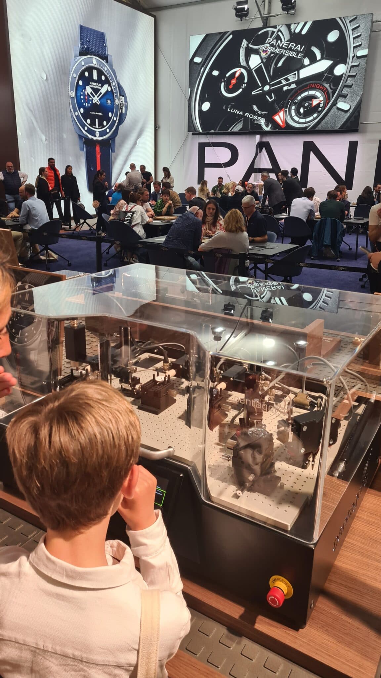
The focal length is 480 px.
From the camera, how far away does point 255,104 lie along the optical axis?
37.9ft

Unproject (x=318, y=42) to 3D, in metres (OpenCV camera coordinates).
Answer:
(2.82, -6.52, 10.62)

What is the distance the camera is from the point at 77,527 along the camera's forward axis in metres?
0.71

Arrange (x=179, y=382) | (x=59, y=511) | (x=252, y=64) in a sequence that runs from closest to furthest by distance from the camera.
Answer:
(x=59, y=511) < (x=179, y=382) < (x=252, y=64)

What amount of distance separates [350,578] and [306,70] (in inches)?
467

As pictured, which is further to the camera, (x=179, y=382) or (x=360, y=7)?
(x=360, y=7)

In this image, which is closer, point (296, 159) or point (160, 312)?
point (160, 312)

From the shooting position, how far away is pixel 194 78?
12.3 m

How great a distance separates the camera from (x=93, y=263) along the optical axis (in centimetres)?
743

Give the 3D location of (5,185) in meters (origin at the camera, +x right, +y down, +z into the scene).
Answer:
(-3.35, -2.76, 8.73)

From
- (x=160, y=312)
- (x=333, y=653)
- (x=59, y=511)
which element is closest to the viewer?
(x=59, y=511)

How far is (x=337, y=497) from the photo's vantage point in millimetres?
1118

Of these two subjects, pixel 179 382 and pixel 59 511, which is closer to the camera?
pixel 59 511

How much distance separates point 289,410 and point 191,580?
491 millimetres

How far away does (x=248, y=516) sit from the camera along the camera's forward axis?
3.55ft

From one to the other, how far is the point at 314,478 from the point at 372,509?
1.71 feet

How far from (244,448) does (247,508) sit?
5.3 inches

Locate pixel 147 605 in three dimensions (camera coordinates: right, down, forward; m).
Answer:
(-0.06, 0.40, 0.73)

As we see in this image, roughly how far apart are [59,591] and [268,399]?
677 millimetres

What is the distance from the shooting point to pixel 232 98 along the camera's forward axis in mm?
11797

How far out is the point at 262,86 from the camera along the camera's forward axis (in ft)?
37.1

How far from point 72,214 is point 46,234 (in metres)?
5.29

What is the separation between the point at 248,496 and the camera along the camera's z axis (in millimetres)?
1121
